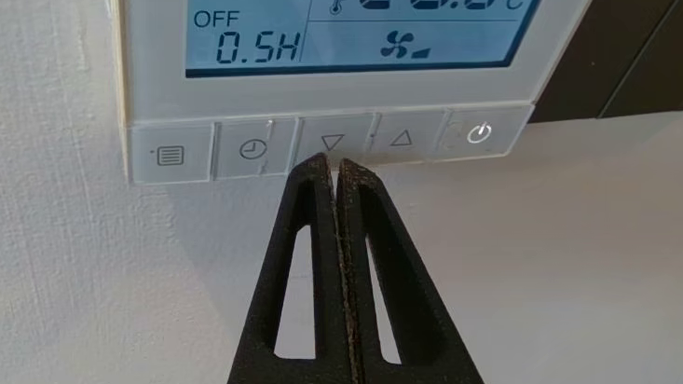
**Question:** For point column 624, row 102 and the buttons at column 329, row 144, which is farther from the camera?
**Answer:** point column 624, row 102

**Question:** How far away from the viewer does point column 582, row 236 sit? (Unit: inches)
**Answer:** 8.8

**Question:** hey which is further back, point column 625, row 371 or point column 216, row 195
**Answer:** point column 625, row 371

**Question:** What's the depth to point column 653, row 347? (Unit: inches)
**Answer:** 13.4

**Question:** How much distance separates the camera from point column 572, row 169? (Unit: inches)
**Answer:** 7.5

